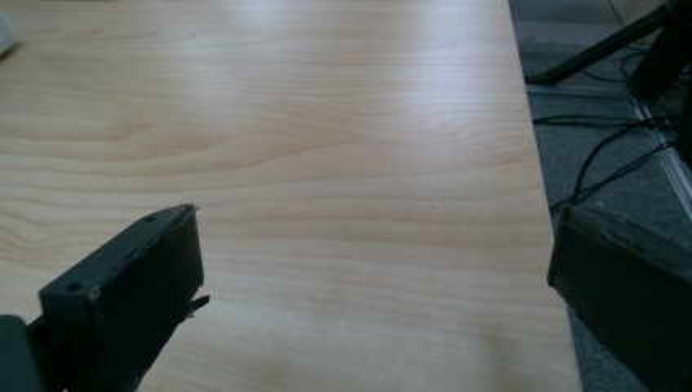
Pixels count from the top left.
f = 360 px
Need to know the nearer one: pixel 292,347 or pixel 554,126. Pixel 292,347
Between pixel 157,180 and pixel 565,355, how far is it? 0.174 metres
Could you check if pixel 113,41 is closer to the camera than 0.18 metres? No
